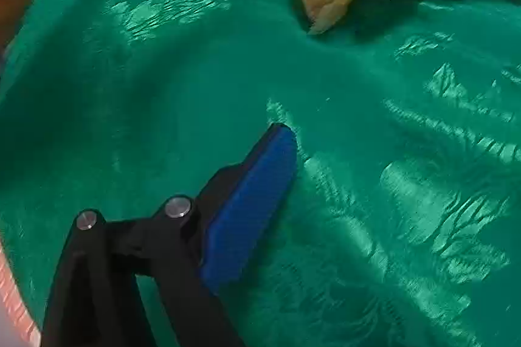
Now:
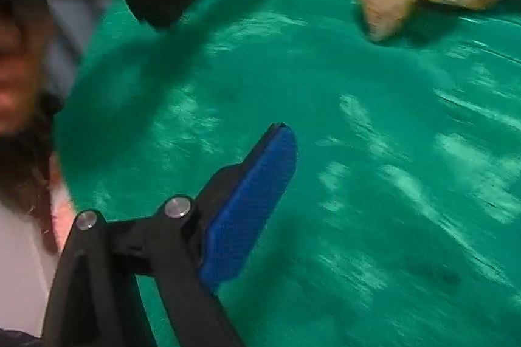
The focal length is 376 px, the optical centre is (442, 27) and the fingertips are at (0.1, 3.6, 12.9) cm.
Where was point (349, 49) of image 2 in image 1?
[282, 44]
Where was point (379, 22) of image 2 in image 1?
[318, 11]
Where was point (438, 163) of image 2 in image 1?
[391, 202]
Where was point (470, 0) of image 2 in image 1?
out of view
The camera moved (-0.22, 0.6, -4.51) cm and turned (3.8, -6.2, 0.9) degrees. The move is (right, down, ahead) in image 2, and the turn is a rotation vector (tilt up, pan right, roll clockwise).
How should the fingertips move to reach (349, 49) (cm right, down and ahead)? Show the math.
Match in image 1: (282, 44)
Lens distortion: too large to triangulate
Depth: about 21.0 cm
Right of the camera = (x - centre x) * depth / focal length = (349 - 442) * 21.0 / 376 = -5.2 cm
Down from the camera = (y - centre y) * depth / focal length = (49 - 27) * 21.0 / 376 = 1.2 cm
From the fingertips = (right, down, depth) - fingertips = (-5.2, 1.2, 21.0) - (0.1, 3.6, 12.9) = (-5.3, -2.4, 8.1) cm
Between the fingers? no
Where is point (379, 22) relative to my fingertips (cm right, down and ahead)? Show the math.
Match in image 1: (318, 11)
Lens distortion: too large to triangulate
Depth: about 20.0 cm
Right of the camera = (x - centre x) * depth / focal length = (379 - 442) * 20.0 / 376 = -3.4 cm
Down from the camera = (y - centre y) * depth / focal length = (22 - 27) * 20.0 / 376 = -0.3 cm
From the fingertips = (right, down, depth) - fingertips = (-3.4, -0.3, 20.0) - (0.1, 3.6, 12.9) = (-3.5, -3.9, 7.1) cm
Between the fingers? no
